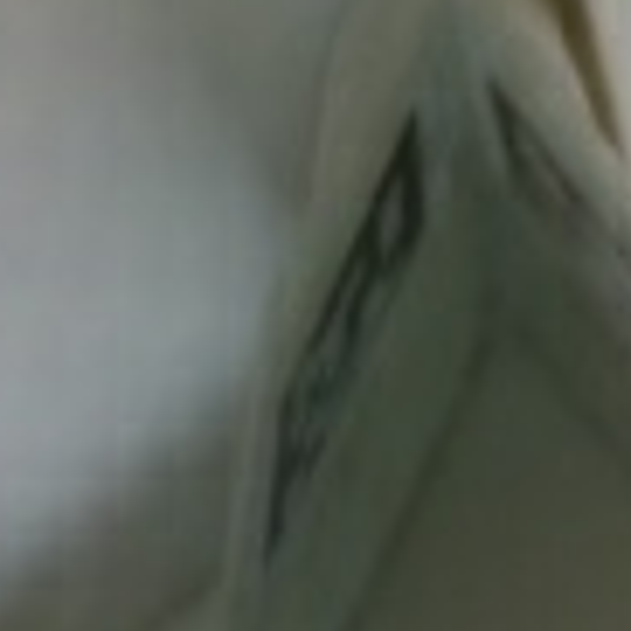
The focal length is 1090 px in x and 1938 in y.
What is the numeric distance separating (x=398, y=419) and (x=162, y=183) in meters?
0.087

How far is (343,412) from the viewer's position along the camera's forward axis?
0.075 metres

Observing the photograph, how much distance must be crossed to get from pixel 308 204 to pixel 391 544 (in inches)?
3.48

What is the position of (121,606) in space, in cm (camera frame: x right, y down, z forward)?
(-2.8, 2.4, 15.9)

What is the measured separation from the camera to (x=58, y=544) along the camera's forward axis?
0.517 ft

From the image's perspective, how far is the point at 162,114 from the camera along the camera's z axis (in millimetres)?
144

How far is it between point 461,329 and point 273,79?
0.086 m

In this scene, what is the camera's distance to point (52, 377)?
15.3cm

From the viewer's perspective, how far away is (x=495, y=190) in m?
0.067

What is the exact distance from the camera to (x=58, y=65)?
144mm

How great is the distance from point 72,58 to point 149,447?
32 millimetres

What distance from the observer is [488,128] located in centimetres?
7.5

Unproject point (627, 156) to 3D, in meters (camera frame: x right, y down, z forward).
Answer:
(0.033, -0.010, 0.116)

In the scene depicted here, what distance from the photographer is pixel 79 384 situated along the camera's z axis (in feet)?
0.501

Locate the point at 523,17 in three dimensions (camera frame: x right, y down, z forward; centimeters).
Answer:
(2.2, -1.8, 11.6)

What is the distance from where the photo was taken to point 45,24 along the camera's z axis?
14.3cm
